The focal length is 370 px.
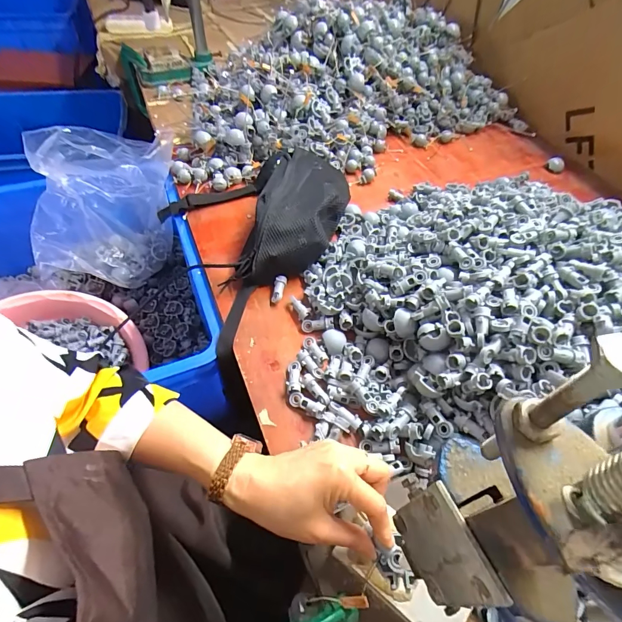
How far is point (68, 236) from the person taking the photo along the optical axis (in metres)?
0.760

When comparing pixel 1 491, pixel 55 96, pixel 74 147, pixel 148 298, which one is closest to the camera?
pixel 1 491

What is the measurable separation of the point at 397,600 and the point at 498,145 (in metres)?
0.967

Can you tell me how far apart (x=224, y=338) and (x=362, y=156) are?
0.511 m

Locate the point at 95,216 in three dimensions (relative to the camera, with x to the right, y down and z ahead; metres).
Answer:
(-0.415, -0.182, 0.713)

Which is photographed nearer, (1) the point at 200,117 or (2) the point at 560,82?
(1) the point at 200,117

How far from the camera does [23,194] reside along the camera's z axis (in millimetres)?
783

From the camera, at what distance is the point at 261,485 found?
29.3 cm

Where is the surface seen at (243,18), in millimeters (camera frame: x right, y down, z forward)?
(-368, -1589, 2008)

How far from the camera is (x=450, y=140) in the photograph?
0.902m

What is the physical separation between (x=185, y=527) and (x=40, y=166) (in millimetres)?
638

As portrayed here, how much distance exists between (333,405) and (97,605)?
11.09 inches

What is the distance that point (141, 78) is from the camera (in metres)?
1.130

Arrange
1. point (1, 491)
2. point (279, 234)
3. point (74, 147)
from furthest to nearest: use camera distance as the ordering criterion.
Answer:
point (74, 147) > point (279, 234) > point (1, 491)

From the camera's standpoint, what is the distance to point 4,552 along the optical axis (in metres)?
0.206

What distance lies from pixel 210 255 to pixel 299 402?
12.25 inches

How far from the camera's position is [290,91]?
32.11 inches

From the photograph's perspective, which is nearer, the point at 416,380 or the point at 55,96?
the point at 416,380

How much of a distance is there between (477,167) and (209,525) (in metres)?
0.857

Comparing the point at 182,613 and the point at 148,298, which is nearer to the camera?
the point at 182,613

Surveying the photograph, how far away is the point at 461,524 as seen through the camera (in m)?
0.170

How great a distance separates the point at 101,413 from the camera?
0.351 meters

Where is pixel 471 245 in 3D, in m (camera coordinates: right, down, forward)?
(0.208, -0.085, 0.480)
